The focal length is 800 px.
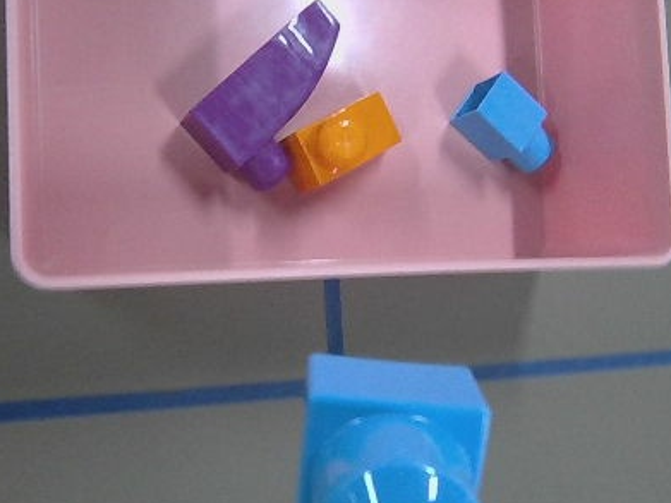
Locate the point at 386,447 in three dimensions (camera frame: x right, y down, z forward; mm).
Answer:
(9, 34, 138)

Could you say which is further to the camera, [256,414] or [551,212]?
[551,212]

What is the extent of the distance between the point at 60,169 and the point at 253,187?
0.328ft

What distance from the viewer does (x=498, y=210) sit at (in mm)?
497

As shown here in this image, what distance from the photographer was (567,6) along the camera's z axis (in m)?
0.487

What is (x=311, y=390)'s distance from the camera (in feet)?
0.490

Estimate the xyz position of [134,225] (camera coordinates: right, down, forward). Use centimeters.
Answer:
(-10.7, -1.4, 42.1)

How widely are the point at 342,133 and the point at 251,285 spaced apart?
0.098 metres

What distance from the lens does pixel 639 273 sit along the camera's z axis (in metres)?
0.530

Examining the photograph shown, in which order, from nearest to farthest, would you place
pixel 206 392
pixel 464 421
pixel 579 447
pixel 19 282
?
1. pixel 464 421
2. pixel 19 282
3. pixel 206 392
4. pixel 579 447

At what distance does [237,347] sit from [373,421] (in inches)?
11.75

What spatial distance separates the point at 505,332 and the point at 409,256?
3.12 inches

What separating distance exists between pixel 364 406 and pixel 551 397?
384 mm

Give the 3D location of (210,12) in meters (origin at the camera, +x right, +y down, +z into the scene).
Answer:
(-0.069, -0.132, 0.444)

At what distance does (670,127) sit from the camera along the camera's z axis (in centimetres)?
41.4

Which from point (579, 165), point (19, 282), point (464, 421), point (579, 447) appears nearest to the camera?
point (464, 421)

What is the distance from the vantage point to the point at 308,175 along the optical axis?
429mm

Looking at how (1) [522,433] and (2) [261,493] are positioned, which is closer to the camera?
(2) [261,493]

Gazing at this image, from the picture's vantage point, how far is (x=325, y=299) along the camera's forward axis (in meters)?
0.456

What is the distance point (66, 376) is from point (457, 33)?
304 millimetres

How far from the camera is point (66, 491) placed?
1.319ft

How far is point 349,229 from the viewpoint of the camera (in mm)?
463
